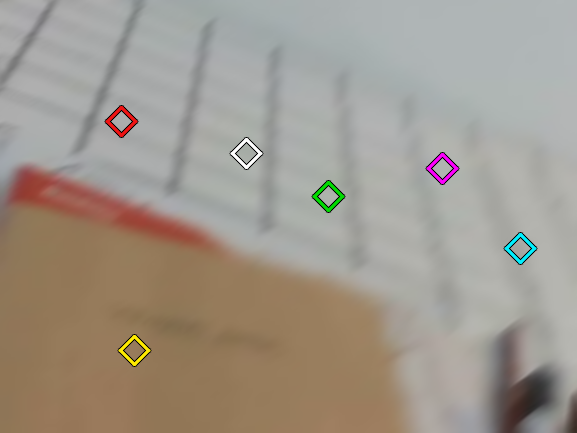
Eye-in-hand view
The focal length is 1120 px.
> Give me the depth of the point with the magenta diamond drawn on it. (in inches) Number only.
27.0
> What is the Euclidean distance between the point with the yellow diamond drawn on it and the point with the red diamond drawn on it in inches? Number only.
9.6
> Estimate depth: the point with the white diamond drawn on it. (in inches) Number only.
23.2
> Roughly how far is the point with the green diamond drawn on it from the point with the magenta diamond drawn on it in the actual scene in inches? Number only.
5.0
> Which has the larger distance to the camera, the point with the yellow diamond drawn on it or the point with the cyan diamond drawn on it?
point with the cyan diamond drawn on it
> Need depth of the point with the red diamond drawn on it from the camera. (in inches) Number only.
22.2
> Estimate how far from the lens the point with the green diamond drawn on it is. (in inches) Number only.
23.0
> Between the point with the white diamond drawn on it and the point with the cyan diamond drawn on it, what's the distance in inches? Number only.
6.4
